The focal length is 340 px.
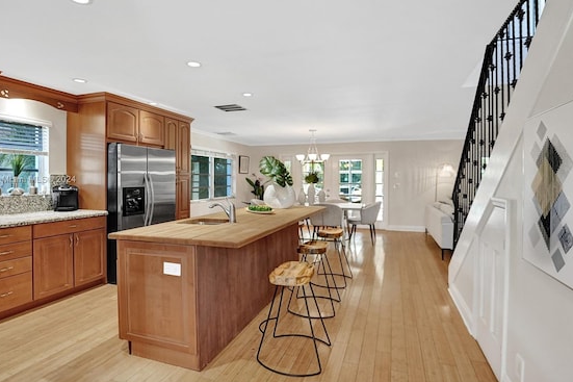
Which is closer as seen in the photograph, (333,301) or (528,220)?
(528,220)

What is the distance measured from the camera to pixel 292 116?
5.54m

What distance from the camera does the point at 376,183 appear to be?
8.88m

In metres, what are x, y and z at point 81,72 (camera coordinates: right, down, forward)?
(-2.03, -1.18, 3.28)

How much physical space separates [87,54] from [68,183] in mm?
2107

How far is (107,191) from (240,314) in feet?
7.88

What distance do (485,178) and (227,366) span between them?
7.62 feet

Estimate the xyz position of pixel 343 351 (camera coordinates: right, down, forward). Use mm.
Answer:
(427, 1202, 2621)

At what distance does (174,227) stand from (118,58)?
5.26ft

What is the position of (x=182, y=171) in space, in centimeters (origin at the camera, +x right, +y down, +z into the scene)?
(-168, -32, 543)

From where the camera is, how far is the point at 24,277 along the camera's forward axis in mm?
3227

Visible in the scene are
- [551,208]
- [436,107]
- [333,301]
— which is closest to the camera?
[551,208]

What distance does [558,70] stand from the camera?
1.48 meters

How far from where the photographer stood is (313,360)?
248 centimetres

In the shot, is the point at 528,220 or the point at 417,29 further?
the point at 417,29

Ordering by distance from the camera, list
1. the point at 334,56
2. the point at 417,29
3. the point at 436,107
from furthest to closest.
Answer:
the point at 436,107 → the point at 334,56 → the point at 417,29

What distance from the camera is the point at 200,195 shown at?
7518 millimetres

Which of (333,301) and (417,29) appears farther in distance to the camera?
(333,301)

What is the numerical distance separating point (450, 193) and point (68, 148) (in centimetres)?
777

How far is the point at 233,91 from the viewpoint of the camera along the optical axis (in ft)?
13.2

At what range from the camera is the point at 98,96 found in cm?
406

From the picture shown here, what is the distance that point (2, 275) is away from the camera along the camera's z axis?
3058 millimetres

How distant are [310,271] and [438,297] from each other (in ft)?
6.81
